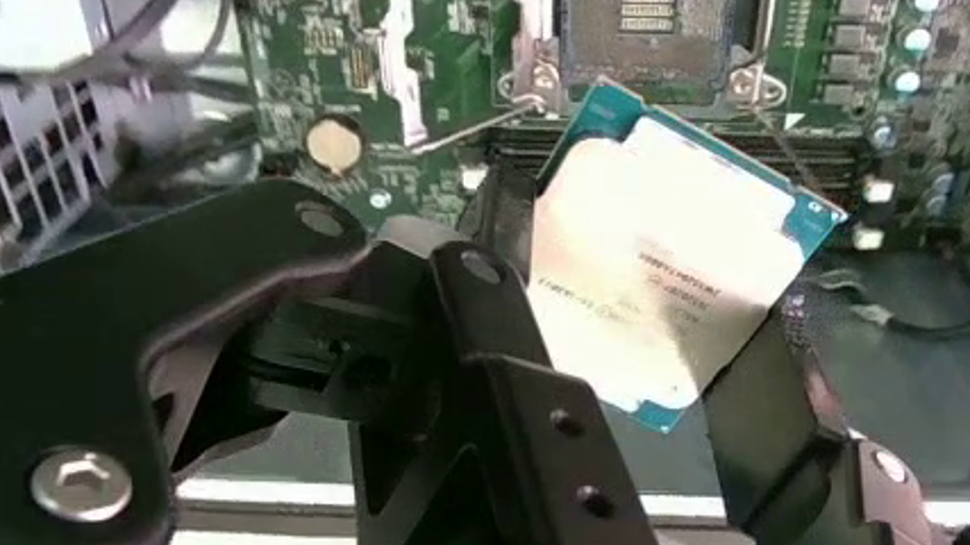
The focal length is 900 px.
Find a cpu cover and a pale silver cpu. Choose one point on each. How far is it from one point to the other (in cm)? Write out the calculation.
Cpu cover: pixel (448, 39), depth ≈ 31.5 cm
Pale silver cpu: pixel (673, 264), depth ≈ 14.5 cm
Difference in the image plane ≈ 10.9 cm
Depth difference = 31.5 - 14.5 = 17.0 cm
Straight-line distance = sqrt(difference in the image plane^2 + depth difference^2) = sqrt(10.9^2 + 17.0^2) = 20.2 cm
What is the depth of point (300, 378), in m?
0.104
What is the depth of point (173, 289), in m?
0.083
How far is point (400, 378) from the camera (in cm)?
10.8
